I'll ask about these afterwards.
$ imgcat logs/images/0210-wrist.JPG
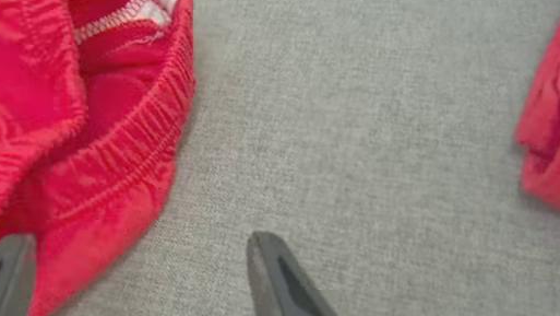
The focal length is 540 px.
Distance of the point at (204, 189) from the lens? Approximately 0.161 m.
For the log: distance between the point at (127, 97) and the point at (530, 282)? Approximately 0.123 m.
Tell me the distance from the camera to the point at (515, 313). Approximately 0.140 m.
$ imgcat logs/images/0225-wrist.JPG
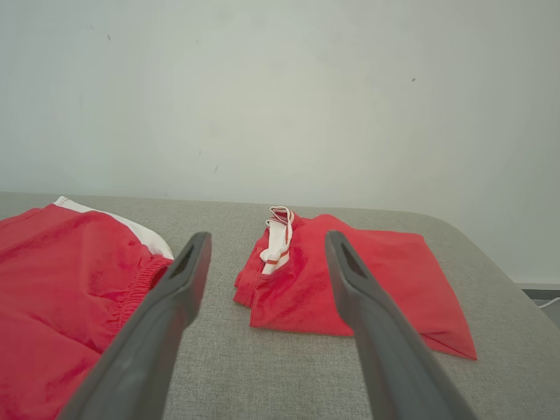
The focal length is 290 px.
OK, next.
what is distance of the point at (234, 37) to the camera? Approximately 0.494 m.
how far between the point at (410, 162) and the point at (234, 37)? Approximately 0.422 m.
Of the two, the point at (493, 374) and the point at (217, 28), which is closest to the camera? The point at (493, 374).
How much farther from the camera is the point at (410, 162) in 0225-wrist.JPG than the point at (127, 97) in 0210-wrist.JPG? 0.436 m.
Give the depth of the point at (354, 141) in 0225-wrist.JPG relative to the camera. Approximately 0.585 m.
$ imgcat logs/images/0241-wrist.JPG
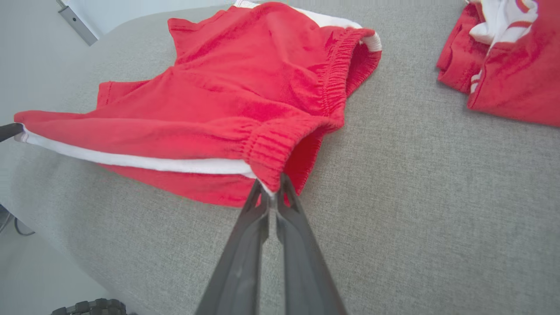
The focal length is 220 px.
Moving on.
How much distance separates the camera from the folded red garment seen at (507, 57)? Approximately 0.134 m.
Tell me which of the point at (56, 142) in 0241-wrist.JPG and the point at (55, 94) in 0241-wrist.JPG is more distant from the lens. The point at (55, 94) in 0241-wrist.JPG.
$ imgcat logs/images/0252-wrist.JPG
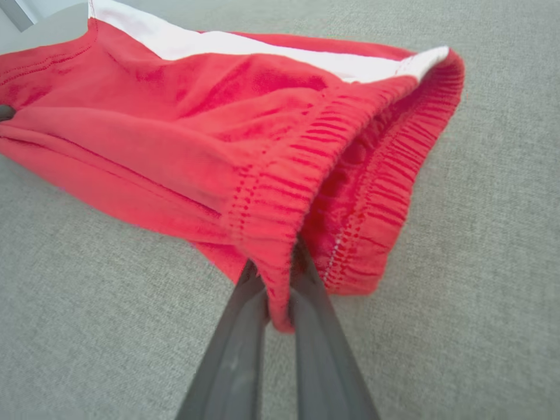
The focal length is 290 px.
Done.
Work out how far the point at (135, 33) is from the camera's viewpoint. Approximately 0.205 m.
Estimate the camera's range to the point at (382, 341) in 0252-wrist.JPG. Approximately 0.100 m.
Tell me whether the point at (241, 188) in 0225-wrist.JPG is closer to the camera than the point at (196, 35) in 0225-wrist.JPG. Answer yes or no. No.
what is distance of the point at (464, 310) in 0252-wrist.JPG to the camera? Approximately 0.098 m.
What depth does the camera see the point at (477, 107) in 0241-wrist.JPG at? Approximately 0.142 m.
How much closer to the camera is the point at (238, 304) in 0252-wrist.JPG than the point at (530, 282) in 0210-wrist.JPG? 0.074 m.
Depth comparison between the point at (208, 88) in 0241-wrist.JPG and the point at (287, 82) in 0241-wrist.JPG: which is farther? The point at (208, 88) in 0241-wrist.JPG.
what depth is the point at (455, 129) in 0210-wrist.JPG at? Approximately 0.178 m.
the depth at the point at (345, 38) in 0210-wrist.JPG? Approximately 0.212 m.
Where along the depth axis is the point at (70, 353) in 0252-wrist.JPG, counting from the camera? Approximately 0.128 m.
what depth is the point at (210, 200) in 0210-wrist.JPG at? Approximately 0.159 m.
